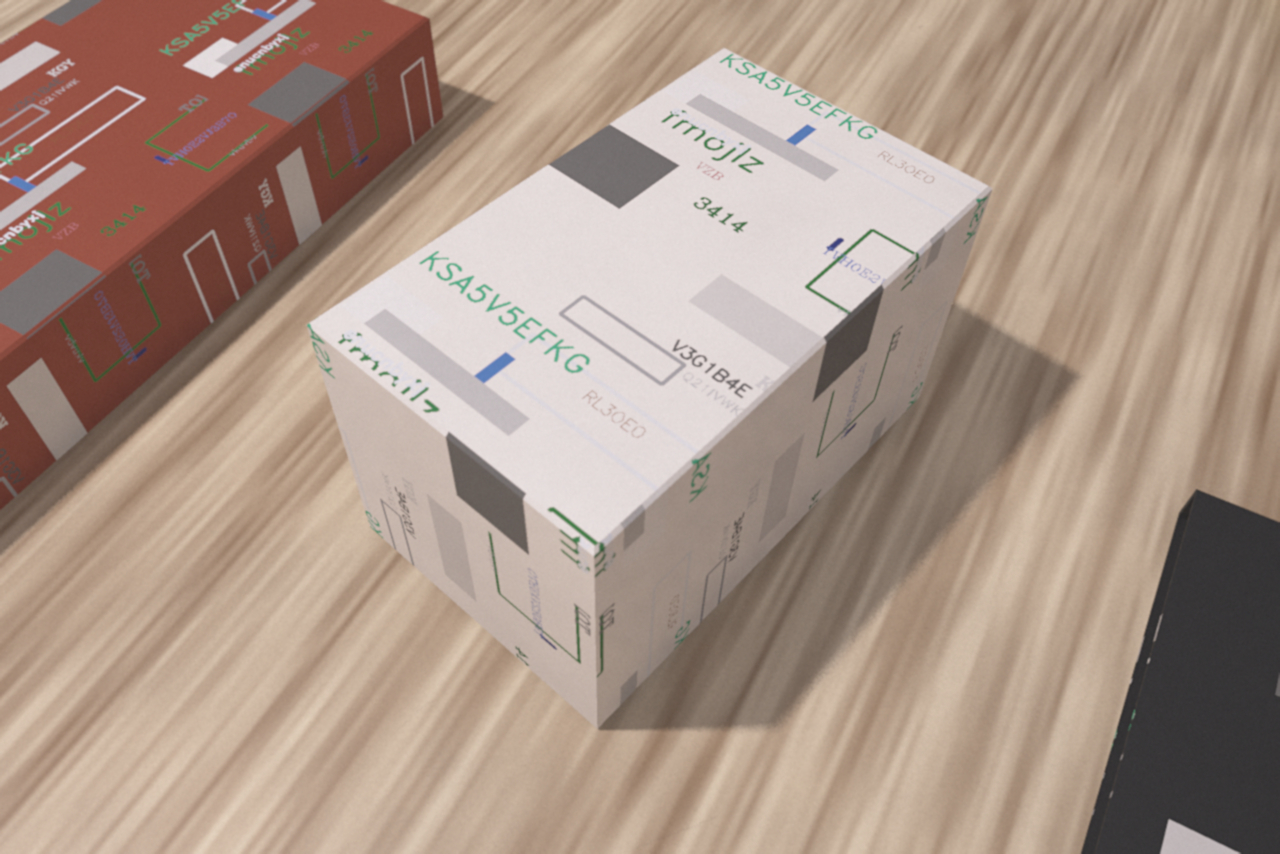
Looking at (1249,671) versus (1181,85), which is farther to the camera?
(1181,85)

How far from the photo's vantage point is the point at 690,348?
7.59 inches

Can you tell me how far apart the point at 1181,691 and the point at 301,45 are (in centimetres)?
26.6

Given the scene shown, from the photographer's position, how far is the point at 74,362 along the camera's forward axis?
0.249m

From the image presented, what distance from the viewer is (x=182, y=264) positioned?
0.266m

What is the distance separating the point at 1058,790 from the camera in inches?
8.47

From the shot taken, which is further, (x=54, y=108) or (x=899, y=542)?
(x=54, y=108)

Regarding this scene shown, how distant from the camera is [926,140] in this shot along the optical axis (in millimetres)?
338

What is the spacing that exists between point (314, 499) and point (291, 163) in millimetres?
92

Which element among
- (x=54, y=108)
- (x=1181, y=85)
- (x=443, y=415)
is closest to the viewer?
(x=443, y=415)

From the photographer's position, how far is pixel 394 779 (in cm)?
21.3

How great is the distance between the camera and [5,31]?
36.1 cm

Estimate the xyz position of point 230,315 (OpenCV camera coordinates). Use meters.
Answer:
(-0.106, -0.029, 0.287)

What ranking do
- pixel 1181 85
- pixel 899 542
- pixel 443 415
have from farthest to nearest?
pixel 1181 85
pixel 899 542
pixel 443 415

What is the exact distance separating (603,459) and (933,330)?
104 mm

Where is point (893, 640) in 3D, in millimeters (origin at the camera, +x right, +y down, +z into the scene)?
(54, 45, 234)

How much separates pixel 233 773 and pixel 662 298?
123mm

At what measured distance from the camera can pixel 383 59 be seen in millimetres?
301

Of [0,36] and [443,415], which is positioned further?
[0,36]

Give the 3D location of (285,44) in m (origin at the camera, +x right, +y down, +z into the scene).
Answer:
(-0.096, -0.104, 0.301)

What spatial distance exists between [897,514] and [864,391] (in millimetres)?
37

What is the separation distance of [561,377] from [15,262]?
0.468 feet

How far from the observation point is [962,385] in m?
0.278
